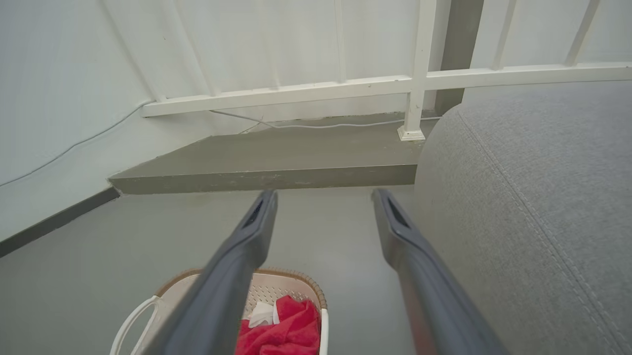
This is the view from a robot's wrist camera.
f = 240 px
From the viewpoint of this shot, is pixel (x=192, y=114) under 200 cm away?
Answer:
Yes.
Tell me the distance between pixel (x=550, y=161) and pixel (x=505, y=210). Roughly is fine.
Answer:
About 6 cm.
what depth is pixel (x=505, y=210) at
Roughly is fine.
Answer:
About 22 cm.
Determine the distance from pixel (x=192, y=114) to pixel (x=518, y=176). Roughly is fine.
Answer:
About 92 cm.
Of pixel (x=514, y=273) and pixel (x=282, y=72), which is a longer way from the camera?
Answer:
Pixel (x=282, y=72).
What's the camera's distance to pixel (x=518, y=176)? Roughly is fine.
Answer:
About 23 cm.
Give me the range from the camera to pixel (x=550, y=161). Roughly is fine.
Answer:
About 22 cm.
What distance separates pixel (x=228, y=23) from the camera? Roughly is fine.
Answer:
About 79 cm.
